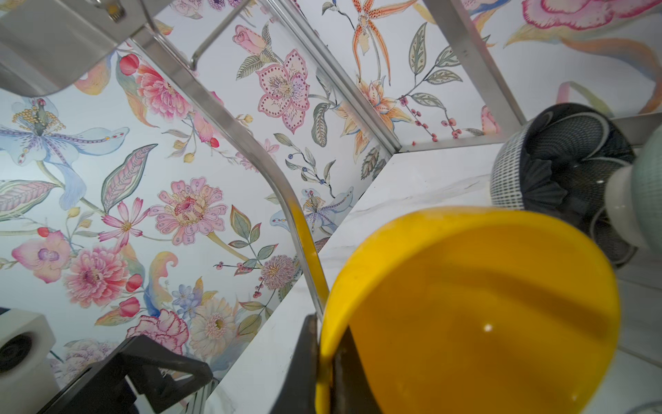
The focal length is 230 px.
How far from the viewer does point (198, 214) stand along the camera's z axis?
536 mm

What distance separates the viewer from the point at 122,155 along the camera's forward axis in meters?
0.476

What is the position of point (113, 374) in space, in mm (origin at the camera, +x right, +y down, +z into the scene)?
(-171, 138, 190)

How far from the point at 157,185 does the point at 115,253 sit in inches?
6.23

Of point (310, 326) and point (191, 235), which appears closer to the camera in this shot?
point (310, 326)

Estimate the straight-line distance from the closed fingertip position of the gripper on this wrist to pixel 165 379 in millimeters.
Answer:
207

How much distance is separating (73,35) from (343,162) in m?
0.567

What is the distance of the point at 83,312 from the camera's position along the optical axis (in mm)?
481

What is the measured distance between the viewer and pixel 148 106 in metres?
0.482

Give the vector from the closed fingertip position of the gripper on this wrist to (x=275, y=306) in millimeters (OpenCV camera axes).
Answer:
(-124, 226, 522)

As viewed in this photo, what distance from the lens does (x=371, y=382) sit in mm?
112

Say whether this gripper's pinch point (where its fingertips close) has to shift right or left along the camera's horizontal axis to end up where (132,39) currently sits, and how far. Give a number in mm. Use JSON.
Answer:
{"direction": "left", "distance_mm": 90}

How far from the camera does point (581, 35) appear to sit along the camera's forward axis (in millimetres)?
256

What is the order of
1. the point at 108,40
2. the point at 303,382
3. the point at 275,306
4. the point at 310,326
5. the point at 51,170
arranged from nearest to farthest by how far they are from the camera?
the point at 303,382, the point at 310,326, the point at 108,40, the point at 51,170, the point at 275,306

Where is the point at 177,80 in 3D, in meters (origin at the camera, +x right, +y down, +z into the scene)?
(-0.075, -0.056, 0.119)

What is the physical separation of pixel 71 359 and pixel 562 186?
0.852 metres

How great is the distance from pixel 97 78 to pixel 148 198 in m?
0.234

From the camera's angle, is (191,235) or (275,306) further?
(275,306)

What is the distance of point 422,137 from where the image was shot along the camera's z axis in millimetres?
566

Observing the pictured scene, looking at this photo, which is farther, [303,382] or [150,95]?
[150,95]

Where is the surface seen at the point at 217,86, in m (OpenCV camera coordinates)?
(-0.238, -0.230, 0.522)

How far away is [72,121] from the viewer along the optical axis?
0.444 m

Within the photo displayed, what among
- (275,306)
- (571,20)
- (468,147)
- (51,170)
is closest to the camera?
(571,20)

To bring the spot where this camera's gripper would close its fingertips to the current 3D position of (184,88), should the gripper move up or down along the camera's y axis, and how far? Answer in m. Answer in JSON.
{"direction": "up", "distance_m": 0.103}

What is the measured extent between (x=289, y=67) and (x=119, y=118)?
0.377m

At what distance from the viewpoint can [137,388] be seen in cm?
20.3

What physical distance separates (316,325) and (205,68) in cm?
58.3
